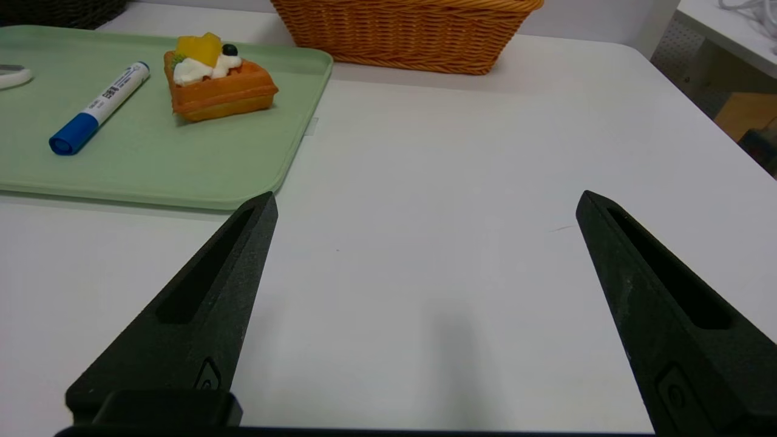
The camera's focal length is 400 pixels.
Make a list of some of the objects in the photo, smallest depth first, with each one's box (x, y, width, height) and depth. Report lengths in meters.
- blue marker: [49, 62, 101, 93]; 0.292 m
- green tray: [0, 26, 333, 184]; 0.303 m
- brown wicker basket: [271, 0, 272, 75]; 0.406 m

